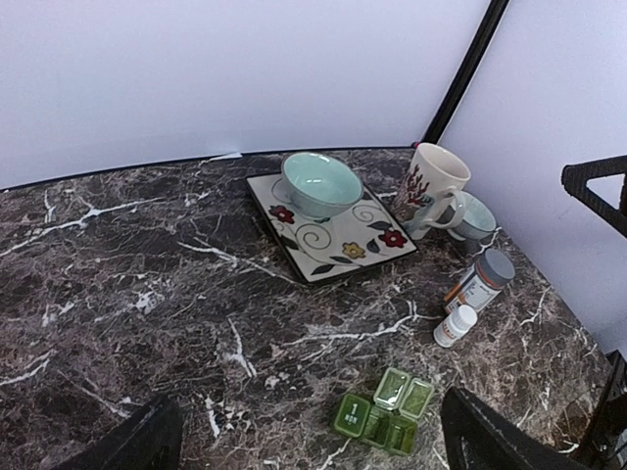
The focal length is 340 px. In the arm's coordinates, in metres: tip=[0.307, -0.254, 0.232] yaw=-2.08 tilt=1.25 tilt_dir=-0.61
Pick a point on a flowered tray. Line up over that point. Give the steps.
Flowered tray: pixel (364, 237)
Going straight down, the gripper lands: below the picture
Error right in the picture ≈ 0.146 m
Error up in the picture ≈ 0.329 m
Picture right, in the arm's axes = (cos(yaw), sin(yaw)) = (cos(-2.08), sin(-2.08)) = (-0.487, -0.873)
Picture up, in the arm's axes = (-sin(yaw), cos(yaw)) = (0.873, -0.487)
Move = error right × picture right + error up × picture up = 0.146 × (-0.487, -0.873) + 0.329 × (0.873, -0.487) = (0.216, -0.288) m
New position = tip + move = (0.307, -0.254) + (0.216, -0.288) = (0.523, -0.542) m
Distance to move = √(0.216² + (-0.288)²) = 0.360 m
Lined up before moving (within 0.02 m)? 0.360 ≥ 0.02, so no
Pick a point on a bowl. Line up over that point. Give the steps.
Bowl: pixel (323, 186)
Going straight down, the gripper lands: below the picture
Error right in the picture ≈ 0.075 m
Error up in the picture ≈ 0.385 m
Picture right, in the arm's axes = (cos(yaw), sin(yaw)) = (cos(-2.08), sin(-2.08)) = (-0.487, -0.873)
Picture up, in the arm's axes = (-sin(yaw), cos(yaw)) = (0.873, -0.487)
Move = error right × picture right + error up × picture up = 0.075 × (-0.487, -0.873) + 0.385 × (0.873, -0.487) = (0.300, -0.253) m
New position = tip + move = (0.307, -0.254) + (0.300, -0.253) = (0.607, -0.507) m
Distance to move = √(0.300² + (-0.253)²) = 0.392 m
Lined up before moving (within 0.02 m)? 0.392 ≥ 0.02, so no
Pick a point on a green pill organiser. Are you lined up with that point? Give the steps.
Green pill organiser: pixel (384, 423)
Going straight down, the gripper lands: below the picture
Error right in the picture ≈ 0.138 m
Error up in the picture ≈ 0.058 m
Picture right, in the arm's axes = (cos(yaw), sin(yaw)) = (cos(-2.08), sin(-2.08)) = (-0.487, -0.873)
Picture up, in the arm's axes = (-sin(yaw), cos(yaw)) = (0.873, -0.487)
Move = error right × picture right + error up × picture up = 0.138 × (-0.487, -0.873) + 0.058 × (0.873, -0.487) = (-0.017, -0.149) m
New position = tip + move = (0.307, -0.254) + (-0.017, -0.149) = (0.290, -0.403) m
Distance to move = √((-0.017)² + (-0.149)²) = 0.150 m
Lined up (within 0.02 m)? 0.150 ≥ 0.02, so no
